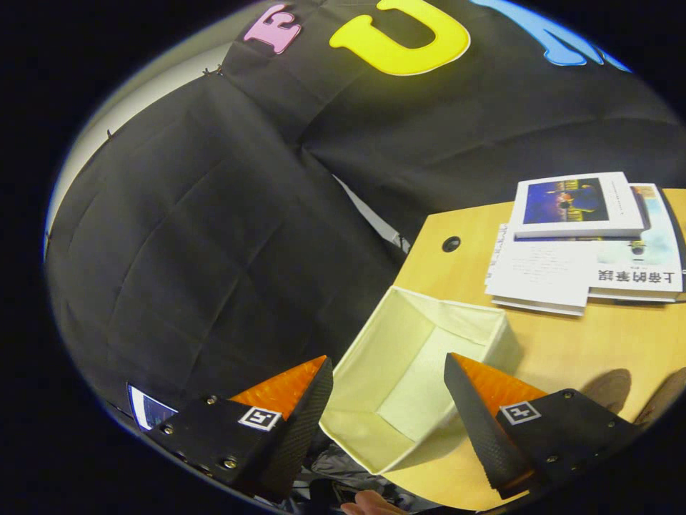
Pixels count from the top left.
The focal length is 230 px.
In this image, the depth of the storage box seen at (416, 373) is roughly 37 centimeters.
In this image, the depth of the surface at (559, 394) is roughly 5 centimeters.
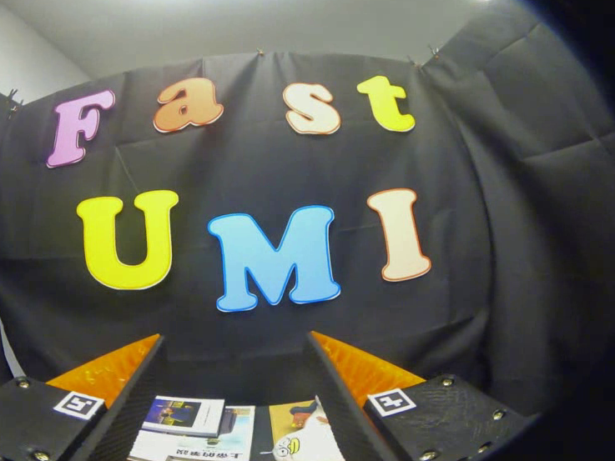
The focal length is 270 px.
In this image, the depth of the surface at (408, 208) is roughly 83 centimeters.
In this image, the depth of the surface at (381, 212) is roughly 81 centimeters.
